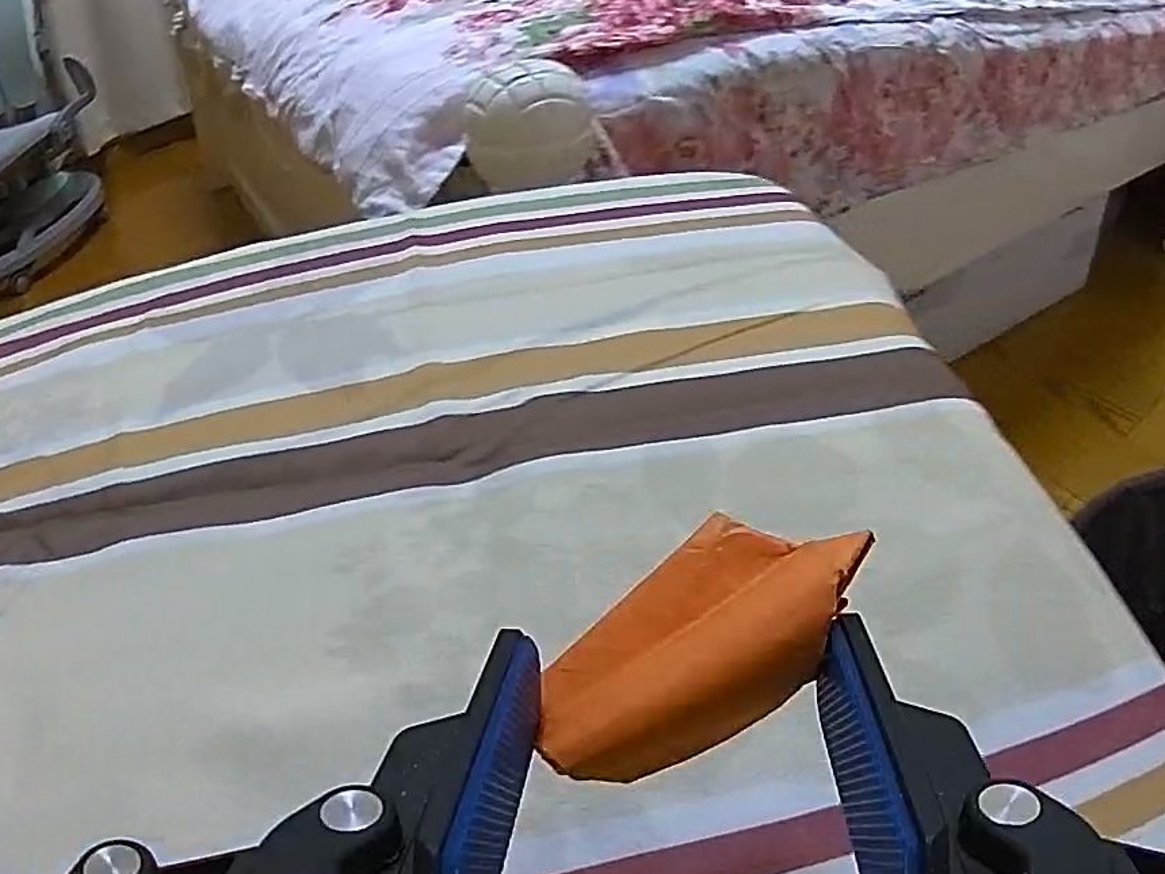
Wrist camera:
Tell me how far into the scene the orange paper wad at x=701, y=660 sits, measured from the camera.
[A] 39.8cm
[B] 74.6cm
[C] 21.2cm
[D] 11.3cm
[D]
